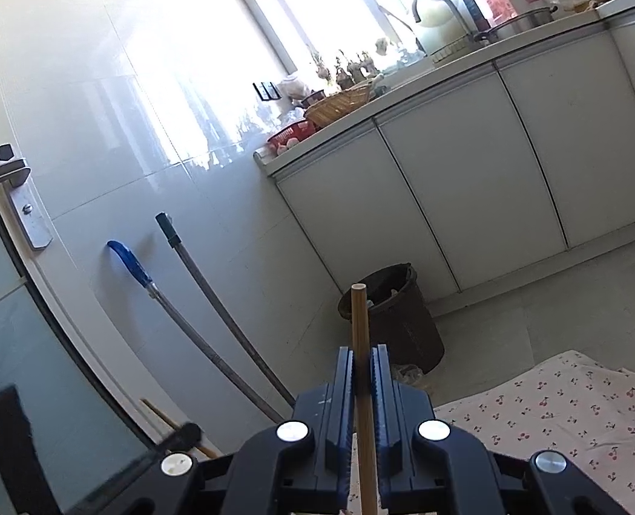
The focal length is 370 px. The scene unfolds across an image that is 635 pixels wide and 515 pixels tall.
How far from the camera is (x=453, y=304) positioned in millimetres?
1260

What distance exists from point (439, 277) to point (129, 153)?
3.352 feet

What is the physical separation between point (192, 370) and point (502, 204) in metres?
0.98

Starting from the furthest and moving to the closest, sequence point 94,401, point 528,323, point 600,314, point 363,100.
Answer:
point 363,100 → point 528,323 → point 600,314 → point 94,401

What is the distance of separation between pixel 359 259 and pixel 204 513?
49.03 inches

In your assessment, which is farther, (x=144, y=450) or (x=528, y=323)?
(x=528, y=323)

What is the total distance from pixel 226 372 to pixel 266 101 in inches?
45.58

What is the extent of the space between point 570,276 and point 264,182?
3.561ft

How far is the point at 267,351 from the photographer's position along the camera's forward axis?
95.1cm

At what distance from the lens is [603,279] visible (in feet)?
3.00

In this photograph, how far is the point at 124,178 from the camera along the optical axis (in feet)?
2.47

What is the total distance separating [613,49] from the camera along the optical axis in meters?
0.71

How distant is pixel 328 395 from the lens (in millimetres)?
96

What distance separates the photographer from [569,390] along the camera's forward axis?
0.43 m

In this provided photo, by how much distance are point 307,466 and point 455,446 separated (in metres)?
0.03

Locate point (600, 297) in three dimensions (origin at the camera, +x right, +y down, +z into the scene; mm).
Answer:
(832, 117, 870)

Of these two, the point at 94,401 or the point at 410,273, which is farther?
the point at 410,273

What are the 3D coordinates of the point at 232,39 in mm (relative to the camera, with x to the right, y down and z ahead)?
(-397, -940, 1395)

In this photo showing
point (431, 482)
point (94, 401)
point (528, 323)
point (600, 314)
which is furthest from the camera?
point (528, 323)

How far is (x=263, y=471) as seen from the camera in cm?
6.5

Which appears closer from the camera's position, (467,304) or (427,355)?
(427,355)

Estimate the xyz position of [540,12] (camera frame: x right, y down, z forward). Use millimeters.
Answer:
(701, -828, 867)

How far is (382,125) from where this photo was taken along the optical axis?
42.21 inches
